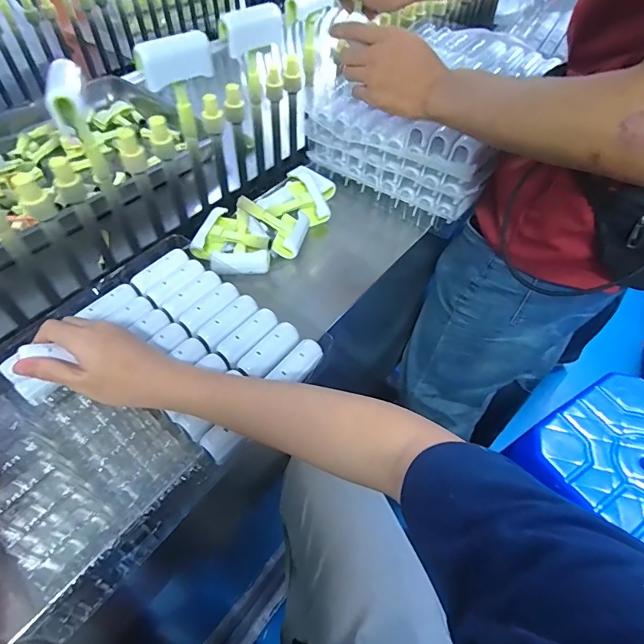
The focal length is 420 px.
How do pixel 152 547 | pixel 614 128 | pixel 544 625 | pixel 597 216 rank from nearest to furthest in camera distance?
pixel 544 625, pixel 614 128, pixel 152 547, pixel 597 216

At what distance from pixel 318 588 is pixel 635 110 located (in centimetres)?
56.6

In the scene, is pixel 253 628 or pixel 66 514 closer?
pixel 66 514

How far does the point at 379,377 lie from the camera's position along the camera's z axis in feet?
3.402

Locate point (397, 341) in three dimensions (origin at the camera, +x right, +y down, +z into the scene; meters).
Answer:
(0.164, 0.041, 0.923)

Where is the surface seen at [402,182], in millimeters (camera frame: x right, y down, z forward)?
(118, -207, 626)

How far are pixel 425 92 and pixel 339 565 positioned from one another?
563 mm

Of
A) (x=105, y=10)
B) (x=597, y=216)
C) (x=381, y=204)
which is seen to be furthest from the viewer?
(x=105, y=10)

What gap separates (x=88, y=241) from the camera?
24.94 inches

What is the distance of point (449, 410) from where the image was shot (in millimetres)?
934

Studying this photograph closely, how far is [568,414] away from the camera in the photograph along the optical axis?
71.5 centimetres

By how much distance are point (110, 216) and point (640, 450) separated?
89.8 cm

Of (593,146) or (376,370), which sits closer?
(593,146)

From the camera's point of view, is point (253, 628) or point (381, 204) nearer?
point (381, 204)

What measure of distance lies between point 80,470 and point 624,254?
62.3 centimetres

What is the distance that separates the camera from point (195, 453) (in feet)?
1.386

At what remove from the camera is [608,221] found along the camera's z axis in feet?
1.551

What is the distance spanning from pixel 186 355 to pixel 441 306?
1.557 ft

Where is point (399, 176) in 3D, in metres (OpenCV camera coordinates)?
(0.114, -0.215, 0.621)

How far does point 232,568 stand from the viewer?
1.015 meters

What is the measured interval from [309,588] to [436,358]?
0.453 metres

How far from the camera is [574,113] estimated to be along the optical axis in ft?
1.123

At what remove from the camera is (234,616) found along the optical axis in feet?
3.221
